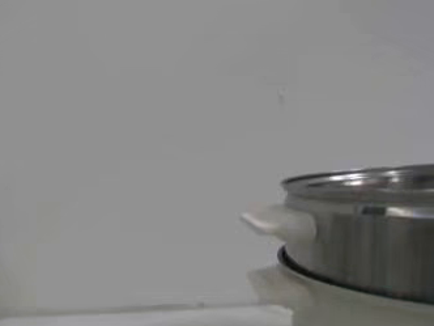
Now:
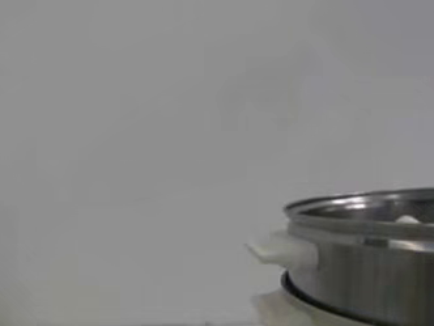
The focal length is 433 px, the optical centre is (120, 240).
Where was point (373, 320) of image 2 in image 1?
[370, 289]
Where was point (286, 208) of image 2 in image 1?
[284, 183]
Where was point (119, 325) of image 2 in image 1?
[114, 306]
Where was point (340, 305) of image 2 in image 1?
[337, 276]
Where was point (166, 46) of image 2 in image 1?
[162, 23]
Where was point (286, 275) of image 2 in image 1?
[283, 250]
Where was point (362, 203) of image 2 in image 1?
[360, 180]
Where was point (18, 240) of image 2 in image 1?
[12, 221]
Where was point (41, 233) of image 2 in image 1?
[35, 214]
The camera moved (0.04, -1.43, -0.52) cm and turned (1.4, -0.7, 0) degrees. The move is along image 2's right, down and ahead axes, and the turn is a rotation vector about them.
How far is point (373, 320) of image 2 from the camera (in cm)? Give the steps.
In image 1: (370, 289)
Lens distortion: small
With the camera's turn undone = (370, 289) rotated by (-1.4, 0.7, 0) degrees = (378, 300)
Shift in y = 300 - 320 = -20 px
Pixels from centre = 300 - 240 = 60 px
Depth = (focal length · move down - pixels from centre · move ahead) / shift = (433 · (-1.43) - 60 · (-0.52)) / (-20) = (-619.19 - (-31.2)) / (-20) = -587.99 / (-20) = 29.4 cm
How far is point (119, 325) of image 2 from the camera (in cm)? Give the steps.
In image 1: (114, 306)
Lens distortion: small
With the camera's turn undone = (114, 306) rotated by (-1.4, 0.7, 0) degrees = (119, 317)
Shift in y = 317 - 325 = -8 px, too small to triangulate
Depth ≈ 73.6 cm
